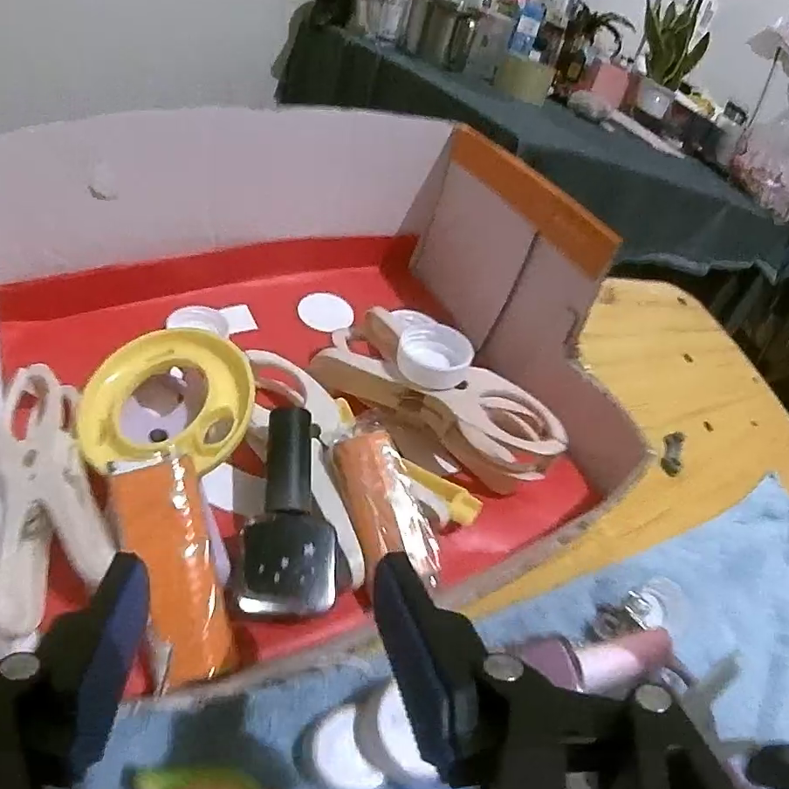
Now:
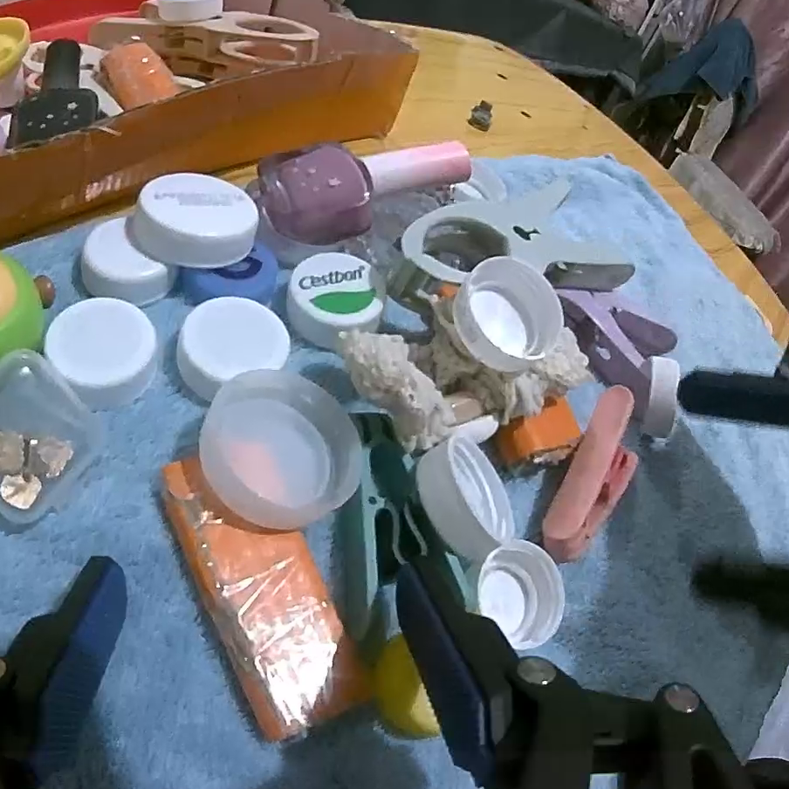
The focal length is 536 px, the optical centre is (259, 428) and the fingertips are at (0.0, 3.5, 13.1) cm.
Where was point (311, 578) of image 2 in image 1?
out of view
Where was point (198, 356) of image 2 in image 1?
out of view
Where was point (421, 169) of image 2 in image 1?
[625, 670]
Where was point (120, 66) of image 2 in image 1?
[358, 471]
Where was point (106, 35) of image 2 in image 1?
[331, 370]
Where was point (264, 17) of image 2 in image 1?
[511, 388]
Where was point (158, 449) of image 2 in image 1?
out of view
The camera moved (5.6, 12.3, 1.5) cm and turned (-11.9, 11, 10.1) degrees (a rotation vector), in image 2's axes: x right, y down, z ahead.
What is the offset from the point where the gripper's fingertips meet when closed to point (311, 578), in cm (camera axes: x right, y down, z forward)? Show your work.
Match in image 1: out of view, so can't triangulate
Estimated depth ~ 12.1 cm
Right of the camera = (x - centre x) * depth / focal length = (311 - 259) * 12.1 / 536 = 1.2 cm
Down from the camera = (y - centre y) * depth / focal length = (578 - 428) * 12.1 / 536 = 3.4 cm
Offset = (right, down, depth) - fingertips = (1.2, 3.4, 12.1) - (0.0, 3.5, 13.1) = (1.2, -0.1, -1.0) cm
Is that point where the fingertips would close? yes
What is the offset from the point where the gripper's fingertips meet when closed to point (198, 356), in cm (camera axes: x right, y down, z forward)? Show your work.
Match in image 1: out of view, so can't triangulate
Estimated depth ~ 14.0 cm
Right of the camera = (x - centre x) * depth / focal length = (198 - 259) * 14.0 / 536 = -1.6 cm
Down from the camera = (y - centre y) * depth / focal length = (356 - 428) * 14.0 / 536 = -1.9 cm
Offset = (right, down, depth) - fingertips = (-1.6, -1.9, 14.0) - (0.0, 3.5, 13.1) = (-1.6, -5.4, 0.9) cm
Is that point where the fingertips would close? no
